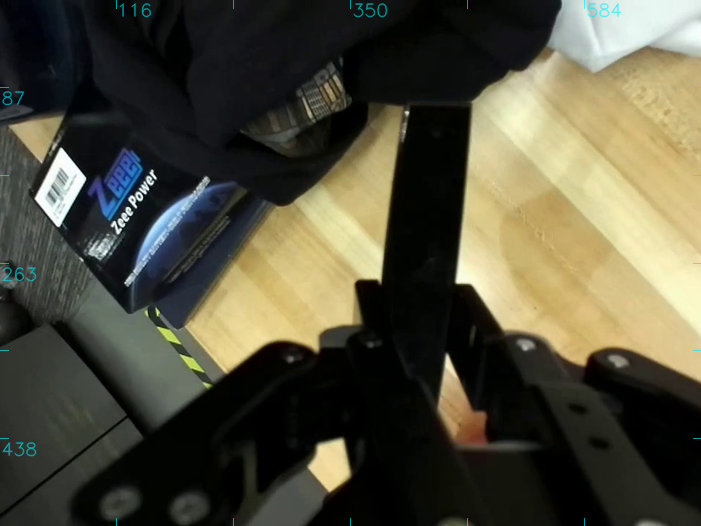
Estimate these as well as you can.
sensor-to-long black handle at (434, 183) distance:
6 inches
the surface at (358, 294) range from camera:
6 inches
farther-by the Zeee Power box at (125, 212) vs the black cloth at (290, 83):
5 inches
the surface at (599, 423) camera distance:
4 inches
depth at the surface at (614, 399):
5 inches
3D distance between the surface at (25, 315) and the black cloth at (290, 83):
109 inches
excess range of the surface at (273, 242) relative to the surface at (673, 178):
5 inches
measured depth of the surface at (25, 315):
98 inches
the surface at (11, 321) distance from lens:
96 inches
